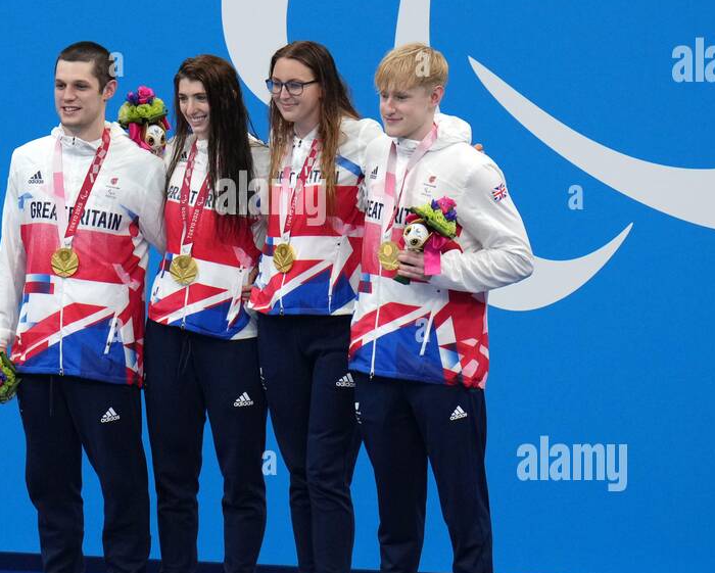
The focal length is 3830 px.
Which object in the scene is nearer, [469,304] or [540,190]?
[469,304]

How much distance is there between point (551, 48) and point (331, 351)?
266cm

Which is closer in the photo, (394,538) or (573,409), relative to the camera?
(394,538)

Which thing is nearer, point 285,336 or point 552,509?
point 285,336

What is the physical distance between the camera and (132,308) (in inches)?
437

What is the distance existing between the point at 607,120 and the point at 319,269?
2504mm

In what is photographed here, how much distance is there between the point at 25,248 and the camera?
11347 millimetres

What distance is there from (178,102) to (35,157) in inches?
19.5

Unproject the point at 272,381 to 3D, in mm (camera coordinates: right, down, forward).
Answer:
(-241, 268, 10813)

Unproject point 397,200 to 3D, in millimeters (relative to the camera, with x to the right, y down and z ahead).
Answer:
(110, -234, 10456)

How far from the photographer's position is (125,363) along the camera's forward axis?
36.2 feet

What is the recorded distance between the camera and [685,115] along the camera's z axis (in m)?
12.7

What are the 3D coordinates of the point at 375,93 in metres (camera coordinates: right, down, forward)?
(0.06, -0.67, 13.28)

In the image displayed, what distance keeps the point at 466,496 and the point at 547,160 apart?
2.91 meters

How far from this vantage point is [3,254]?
11.4 meters

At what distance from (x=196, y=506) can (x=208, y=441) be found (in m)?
2.96

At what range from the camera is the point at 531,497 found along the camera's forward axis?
43.3 feet

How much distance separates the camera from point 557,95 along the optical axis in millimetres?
13020

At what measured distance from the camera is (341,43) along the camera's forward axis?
13486 millimetres

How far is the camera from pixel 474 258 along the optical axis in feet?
33.5

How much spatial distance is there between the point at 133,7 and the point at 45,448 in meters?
3.17
